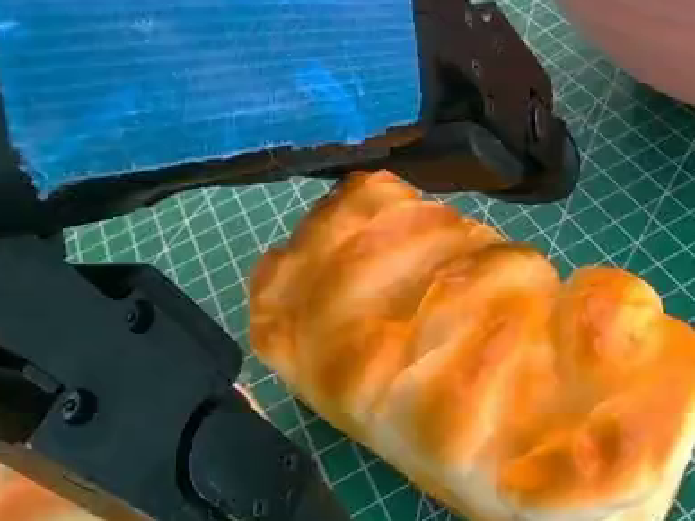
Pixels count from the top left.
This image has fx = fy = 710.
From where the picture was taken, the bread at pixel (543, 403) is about 13.5 cm away.
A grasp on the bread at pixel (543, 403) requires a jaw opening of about 5.6 cm.
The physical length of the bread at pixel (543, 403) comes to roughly 10.3 cm.
